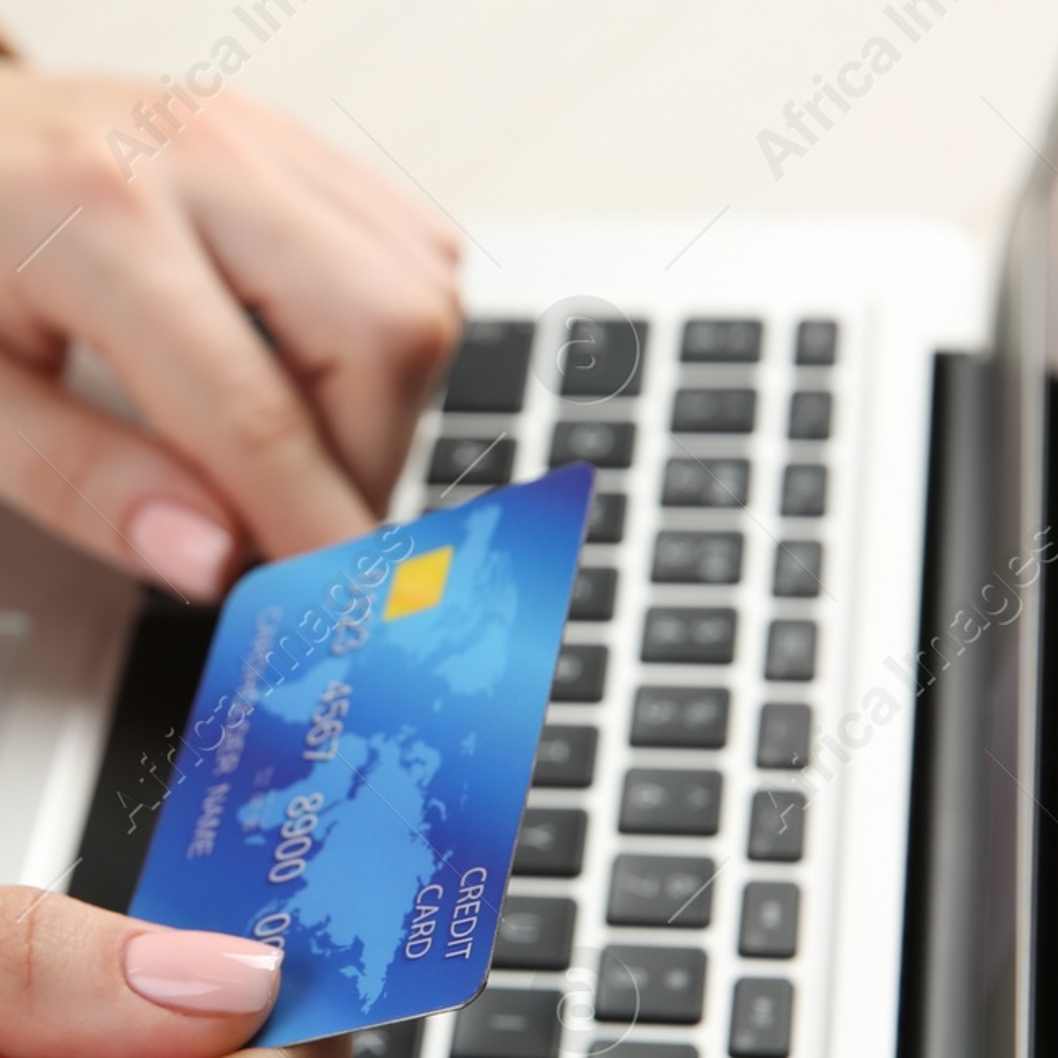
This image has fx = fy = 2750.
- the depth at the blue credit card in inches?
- The blue credit card sits about 13.6 inches away.
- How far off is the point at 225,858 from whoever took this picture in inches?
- Close to 13.9 inches.
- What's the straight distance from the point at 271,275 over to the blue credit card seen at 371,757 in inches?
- Looks like 4.4 inches.
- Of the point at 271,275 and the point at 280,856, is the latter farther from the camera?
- No.
